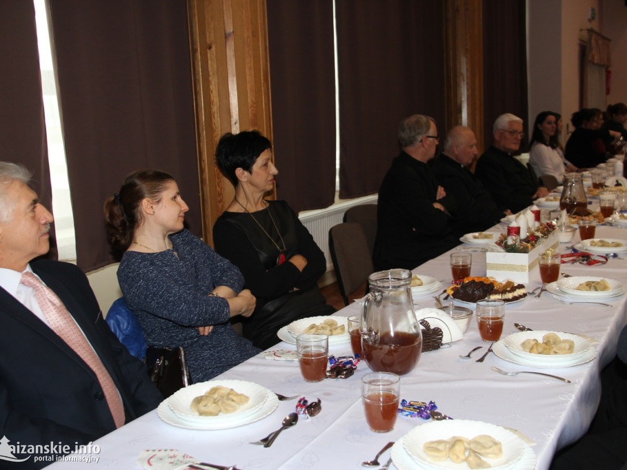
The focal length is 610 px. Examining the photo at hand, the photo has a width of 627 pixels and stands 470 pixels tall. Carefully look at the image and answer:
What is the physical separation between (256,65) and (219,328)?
191 cm

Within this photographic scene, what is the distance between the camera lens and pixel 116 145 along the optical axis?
117 inches

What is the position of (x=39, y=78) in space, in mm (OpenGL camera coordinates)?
(-1169, 667, -2615)

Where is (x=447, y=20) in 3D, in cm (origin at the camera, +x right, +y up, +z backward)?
(149, 239, -670)

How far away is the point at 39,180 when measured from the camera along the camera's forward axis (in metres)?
2.64

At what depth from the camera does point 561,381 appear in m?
1.34

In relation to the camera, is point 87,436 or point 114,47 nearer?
point 87,436

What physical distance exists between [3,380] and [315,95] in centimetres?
351

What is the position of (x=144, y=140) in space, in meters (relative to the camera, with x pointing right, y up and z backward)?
(-0.86, 0.48, -3.12)

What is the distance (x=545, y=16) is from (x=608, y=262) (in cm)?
824

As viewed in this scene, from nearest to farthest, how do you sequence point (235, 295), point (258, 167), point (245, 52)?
point (235, 295) < point (258, 167) < point (245, 52)

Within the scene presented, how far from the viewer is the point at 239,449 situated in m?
1.12

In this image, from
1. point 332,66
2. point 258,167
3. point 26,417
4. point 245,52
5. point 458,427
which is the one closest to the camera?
point 458,427

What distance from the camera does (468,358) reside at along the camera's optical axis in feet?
4.93

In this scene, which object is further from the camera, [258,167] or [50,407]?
[258,167]

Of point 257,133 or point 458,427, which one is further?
point 257,133

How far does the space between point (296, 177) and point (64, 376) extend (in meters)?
3.08

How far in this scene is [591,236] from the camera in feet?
9.08

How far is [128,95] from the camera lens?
3.02 meters

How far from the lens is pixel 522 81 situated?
29.6 feet

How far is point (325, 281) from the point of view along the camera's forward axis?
5.12 m

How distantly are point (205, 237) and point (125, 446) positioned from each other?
8.02ft

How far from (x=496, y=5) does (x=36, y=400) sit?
788cm
